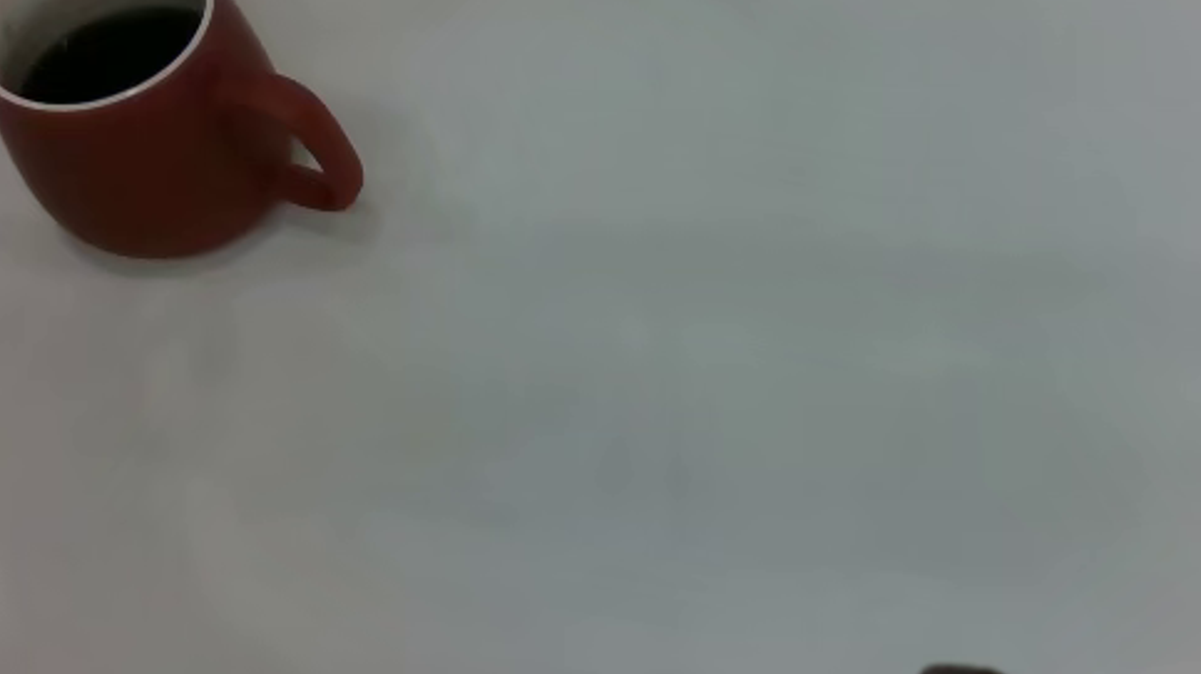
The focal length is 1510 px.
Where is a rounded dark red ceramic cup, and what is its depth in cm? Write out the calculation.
Pixel: (167, 167)
Opposite edges: (43, 202), (249, 29)
Apparent span = sqrt((249 - 43)^2 + (202 - 29)^2) = 269 px
Real span: about 9.6 cm
Distance from the camera = focal length * real span / apparent span = 1510 * 9.6 / 269 = 53.9 cm
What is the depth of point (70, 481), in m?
0.517
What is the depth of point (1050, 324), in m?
0.548
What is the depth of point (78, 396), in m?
0.532
